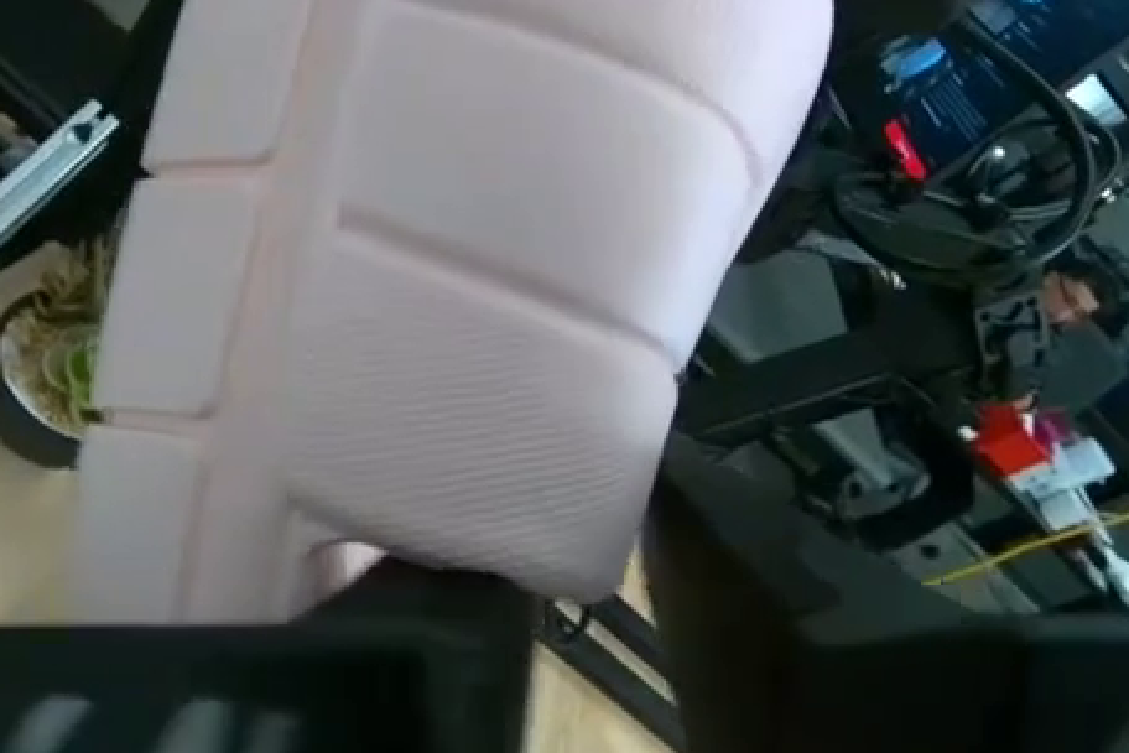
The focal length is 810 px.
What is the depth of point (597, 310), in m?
0.080
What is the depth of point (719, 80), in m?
0.083
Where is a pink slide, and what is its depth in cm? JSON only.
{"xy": [496, 60], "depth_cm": 7.9}
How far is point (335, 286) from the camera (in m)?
0.081
